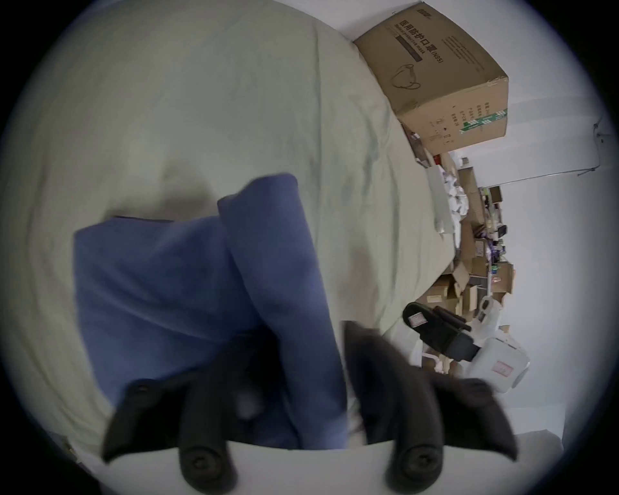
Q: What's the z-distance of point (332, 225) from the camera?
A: 9.1 inches
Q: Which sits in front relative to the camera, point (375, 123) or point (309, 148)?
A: Point (309, 148)
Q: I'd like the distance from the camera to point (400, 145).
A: 17.4 inches
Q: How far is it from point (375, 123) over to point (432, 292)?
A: 44.4 inches
